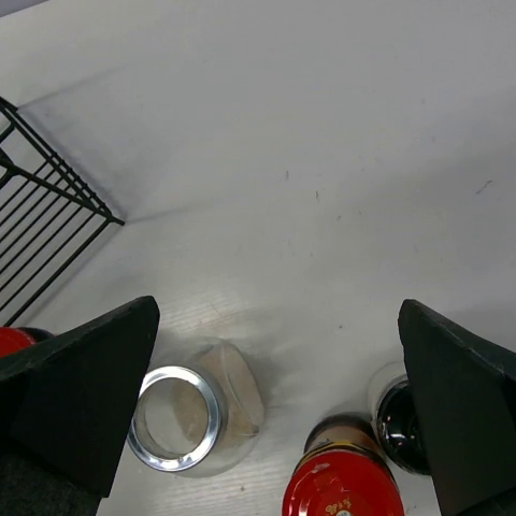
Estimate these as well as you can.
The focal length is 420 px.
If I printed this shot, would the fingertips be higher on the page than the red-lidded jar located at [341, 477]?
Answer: Yes.
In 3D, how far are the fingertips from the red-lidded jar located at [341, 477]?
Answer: 130 mm.
